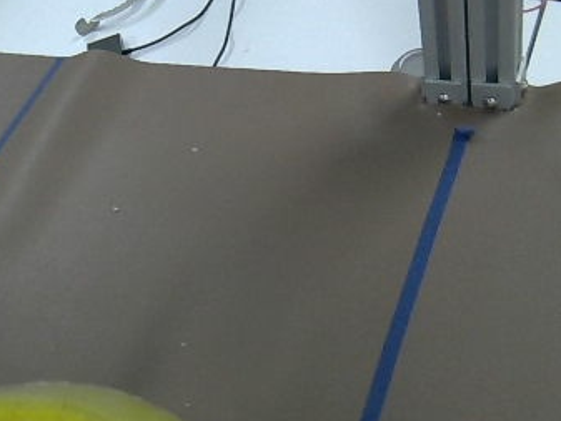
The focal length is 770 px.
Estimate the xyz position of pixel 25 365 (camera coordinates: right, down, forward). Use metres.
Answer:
(-0.178, 0.108, 0.519)

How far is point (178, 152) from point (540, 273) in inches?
11.44

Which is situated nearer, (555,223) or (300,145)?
(555,223)

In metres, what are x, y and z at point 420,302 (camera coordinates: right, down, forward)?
(0.086, 0.057, 0.487)

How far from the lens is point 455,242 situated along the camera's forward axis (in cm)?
51.0

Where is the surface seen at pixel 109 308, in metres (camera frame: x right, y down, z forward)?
(-0.122, 0.070, 0.535)

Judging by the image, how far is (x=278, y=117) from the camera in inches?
24.63

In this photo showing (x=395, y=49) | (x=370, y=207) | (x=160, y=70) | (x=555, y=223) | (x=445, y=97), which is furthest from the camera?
(x=395, y=49)

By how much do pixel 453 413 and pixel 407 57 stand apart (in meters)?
0.38

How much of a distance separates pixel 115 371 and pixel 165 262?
0.301 feet

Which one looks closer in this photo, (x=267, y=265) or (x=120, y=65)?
(x=267, y=265)

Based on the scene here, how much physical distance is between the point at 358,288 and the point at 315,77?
21.6cm

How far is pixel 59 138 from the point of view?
67.1 centimetres

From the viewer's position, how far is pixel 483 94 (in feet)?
1.86

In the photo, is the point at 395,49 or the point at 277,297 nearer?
the point at 277,297

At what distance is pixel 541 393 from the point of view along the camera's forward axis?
1.424 feet

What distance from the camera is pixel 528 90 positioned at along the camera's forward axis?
57.8 centimetres

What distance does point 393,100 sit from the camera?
60.6 cm

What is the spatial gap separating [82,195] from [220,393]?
0.23 meters

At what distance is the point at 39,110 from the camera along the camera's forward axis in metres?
0.70

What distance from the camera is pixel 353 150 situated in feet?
1.91

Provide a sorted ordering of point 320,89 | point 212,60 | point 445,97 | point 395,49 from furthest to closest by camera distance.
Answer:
point 212,60
point 395,49
point 320,89
point 445,97

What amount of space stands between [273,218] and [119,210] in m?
0.13
